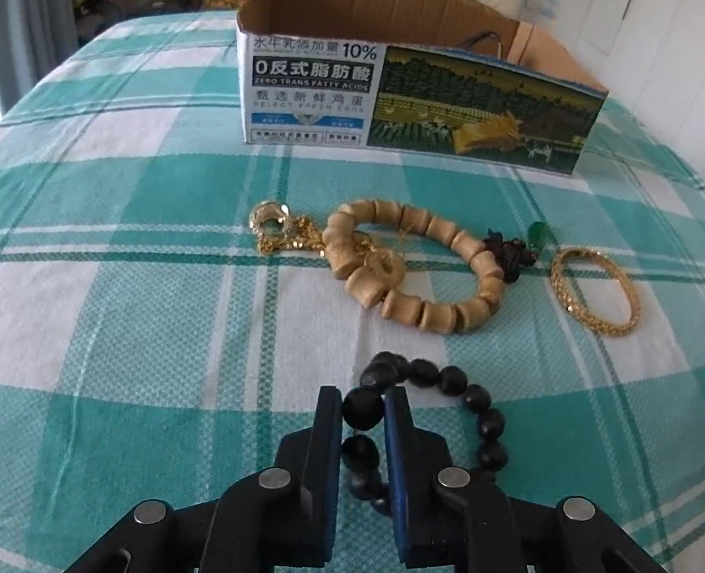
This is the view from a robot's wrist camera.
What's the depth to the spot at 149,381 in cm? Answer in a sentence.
The camera is separated from the spot at 149,381 by 14.5 cm.
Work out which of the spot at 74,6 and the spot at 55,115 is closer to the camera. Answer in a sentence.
Between the spot at 74,6 and the spot at 55,115, the lens is nearest to the spot at 55,115.
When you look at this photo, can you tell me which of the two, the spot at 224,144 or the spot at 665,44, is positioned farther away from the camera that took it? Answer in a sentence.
Between the spot at 224,144 and the spot at 665,44, the one lying at greater depth is the spot at 665,44.
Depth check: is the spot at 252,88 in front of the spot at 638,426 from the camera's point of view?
no
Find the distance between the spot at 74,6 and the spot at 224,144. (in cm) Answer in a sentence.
The 3D distance between the spot at 74,6 and the spot at 224,144 comes to 197.0 cm.
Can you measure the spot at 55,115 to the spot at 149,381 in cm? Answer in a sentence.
The actual distance between the spot at 55,115 and the spot at 149,381 is close to 29.9 cm.
